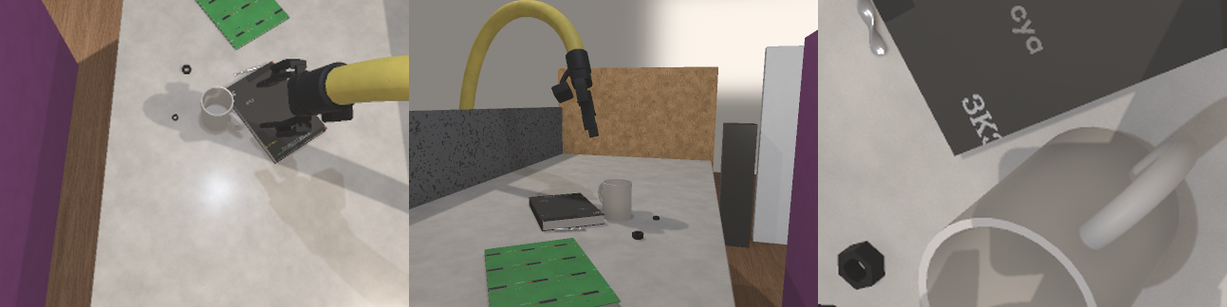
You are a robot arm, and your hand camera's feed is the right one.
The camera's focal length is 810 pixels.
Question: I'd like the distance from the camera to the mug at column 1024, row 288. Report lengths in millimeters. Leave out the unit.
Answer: 311

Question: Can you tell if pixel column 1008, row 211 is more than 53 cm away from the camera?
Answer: no

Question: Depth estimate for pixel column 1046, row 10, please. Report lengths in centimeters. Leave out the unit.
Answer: 27.9

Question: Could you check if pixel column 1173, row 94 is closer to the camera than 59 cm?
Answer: yes

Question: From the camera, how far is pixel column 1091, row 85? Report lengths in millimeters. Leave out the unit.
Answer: 281

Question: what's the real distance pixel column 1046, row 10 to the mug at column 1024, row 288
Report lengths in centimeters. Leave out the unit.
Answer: 10.7

